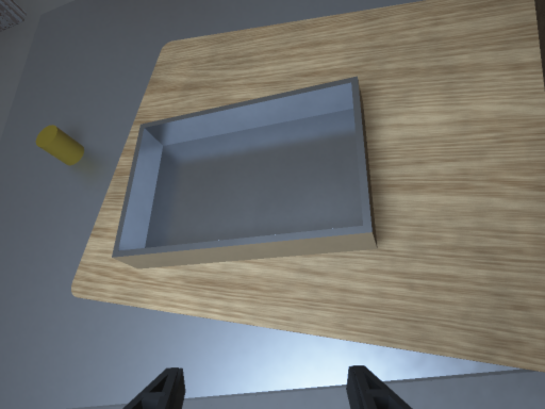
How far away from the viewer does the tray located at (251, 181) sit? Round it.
~45cm.

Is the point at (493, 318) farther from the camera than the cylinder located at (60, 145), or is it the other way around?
The cylinder located at (60, 145).

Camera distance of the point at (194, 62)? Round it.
~59cm.

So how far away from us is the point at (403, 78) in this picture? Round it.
~45cm.

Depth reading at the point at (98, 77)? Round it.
~66cm.

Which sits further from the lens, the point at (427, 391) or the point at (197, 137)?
The point at (427, 391).

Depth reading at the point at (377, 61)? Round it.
~47cm.

